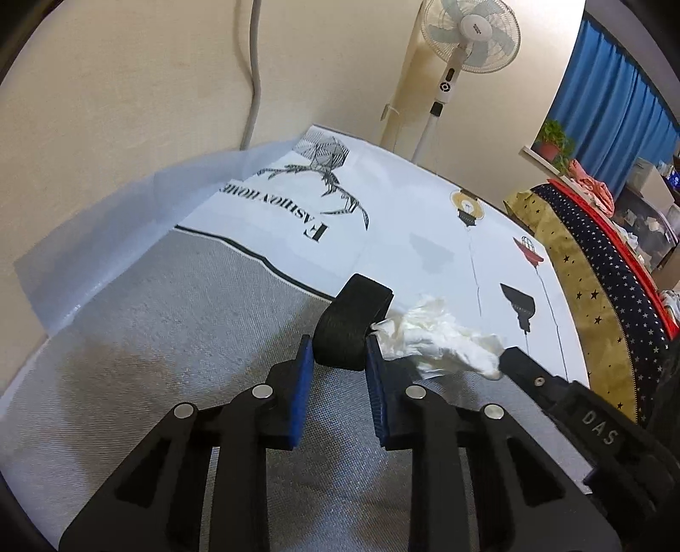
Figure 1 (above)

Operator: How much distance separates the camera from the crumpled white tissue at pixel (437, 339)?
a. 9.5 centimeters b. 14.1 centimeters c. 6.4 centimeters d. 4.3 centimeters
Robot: b. 14.1 centimeters
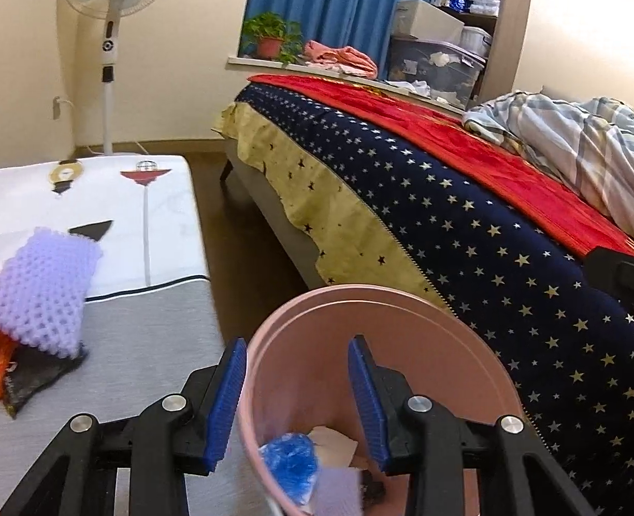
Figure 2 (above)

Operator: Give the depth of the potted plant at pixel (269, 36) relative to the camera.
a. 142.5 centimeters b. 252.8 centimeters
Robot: a. 142.5 centimeters
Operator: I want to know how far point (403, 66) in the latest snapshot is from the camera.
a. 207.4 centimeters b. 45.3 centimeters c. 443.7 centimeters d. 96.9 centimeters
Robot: a. 207.4 centimeters
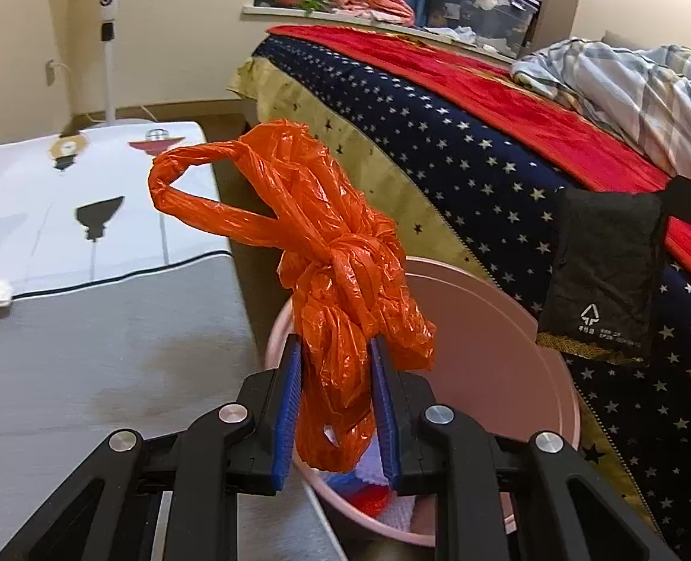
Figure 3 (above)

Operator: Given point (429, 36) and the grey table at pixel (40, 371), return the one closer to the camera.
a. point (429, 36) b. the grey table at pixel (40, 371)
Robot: b. the grey table at pixel (40, 371)
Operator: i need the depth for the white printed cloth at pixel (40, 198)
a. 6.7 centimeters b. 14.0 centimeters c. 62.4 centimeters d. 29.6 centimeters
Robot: d. 29.6 centimeters
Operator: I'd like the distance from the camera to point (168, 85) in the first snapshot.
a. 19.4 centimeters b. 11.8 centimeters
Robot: b. 11.8 centimeters
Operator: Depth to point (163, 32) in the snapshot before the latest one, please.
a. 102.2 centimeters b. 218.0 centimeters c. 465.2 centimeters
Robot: a. 102.2 centimeters
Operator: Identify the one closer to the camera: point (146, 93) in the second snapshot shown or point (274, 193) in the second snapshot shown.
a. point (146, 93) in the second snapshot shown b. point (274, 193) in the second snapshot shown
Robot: b. point (274, 193) in the second snapshot shown
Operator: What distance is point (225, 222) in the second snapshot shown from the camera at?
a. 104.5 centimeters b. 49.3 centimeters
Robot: a. 104.5 centimeters
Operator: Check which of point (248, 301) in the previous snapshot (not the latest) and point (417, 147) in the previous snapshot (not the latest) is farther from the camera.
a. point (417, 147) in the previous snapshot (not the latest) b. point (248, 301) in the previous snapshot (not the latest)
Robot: b. point (248, 301) in the previous snapshot (not the latest)
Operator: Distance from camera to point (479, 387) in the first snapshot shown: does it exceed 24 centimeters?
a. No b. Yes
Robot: a. No
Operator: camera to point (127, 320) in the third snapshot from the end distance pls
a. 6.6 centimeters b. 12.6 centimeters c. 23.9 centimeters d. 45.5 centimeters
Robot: b. 12.6 centimeters
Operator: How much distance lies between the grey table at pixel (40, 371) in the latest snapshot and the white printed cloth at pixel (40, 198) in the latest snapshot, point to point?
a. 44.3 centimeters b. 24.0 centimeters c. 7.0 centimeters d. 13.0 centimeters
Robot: b. 24.0 centimeters
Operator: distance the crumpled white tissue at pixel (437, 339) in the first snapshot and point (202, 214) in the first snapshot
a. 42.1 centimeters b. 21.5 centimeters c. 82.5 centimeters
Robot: b. 21.5 centimeters
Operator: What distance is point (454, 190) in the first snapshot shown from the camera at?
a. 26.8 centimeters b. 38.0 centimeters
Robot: b. 38.0 centimeters
